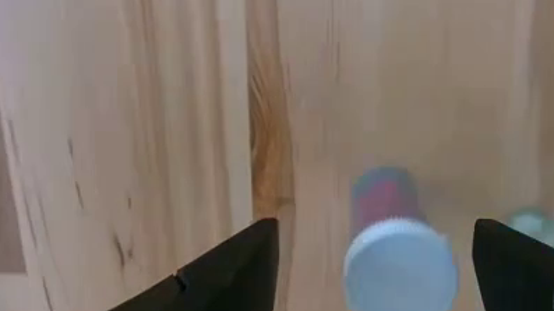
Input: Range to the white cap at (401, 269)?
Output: 0.103 metres
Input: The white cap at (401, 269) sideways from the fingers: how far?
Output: right: 0.003 metres
